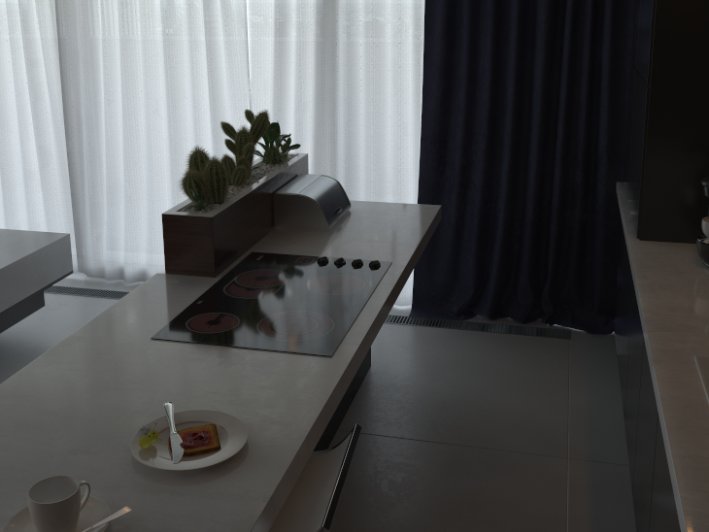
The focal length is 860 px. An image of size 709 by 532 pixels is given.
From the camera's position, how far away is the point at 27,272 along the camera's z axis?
3.87 m

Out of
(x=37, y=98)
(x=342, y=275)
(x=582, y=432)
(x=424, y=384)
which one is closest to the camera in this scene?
(x=342, y=275)

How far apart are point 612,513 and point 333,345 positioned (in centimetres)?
123

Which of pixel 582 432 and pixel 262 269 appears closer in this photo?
pixel 262 269

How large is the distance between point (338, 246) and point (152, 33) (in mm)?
2053

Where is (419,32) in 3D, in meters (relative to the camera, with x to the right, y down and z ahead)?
(0.31, -1.13, 4.05)

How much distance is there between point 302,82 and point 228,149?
4.24 ft

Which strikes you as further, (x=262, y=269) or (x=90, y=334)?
(x=262, y=269)

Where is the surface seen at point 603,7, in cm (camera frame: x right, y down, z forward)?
(115, -119, 385)

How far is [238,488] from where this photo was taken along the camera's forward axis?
167 cm

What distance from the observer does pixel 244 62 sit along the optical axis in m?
4.37

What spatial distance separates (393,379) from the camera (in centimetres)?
380

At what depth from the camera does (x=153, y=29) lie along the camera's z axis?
14.6 ft

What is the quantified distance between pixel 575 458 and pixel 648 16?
1.62 metres

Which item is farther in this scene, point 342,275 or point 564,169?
point 564,169

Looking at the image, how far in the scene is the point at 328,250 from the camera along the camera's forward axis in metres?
3.05

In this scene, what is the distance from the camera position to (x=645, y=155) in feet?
9.94

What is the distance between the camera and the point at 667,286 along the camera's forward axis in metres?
2.68

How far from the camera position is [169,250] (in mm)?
2803

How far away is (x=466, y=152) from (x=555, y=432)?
4.77 feet

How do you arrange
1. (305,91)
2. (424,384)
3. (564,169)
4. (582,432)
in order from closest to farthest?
1. (582,432)
2. (424,384)
3. (564,169)
4. (305,91)

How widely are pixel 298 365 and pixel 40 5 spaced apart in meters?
3.31

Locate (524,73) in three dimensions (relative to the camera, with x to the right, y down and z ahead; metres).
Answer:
(0.82, -0.92, 4.04)
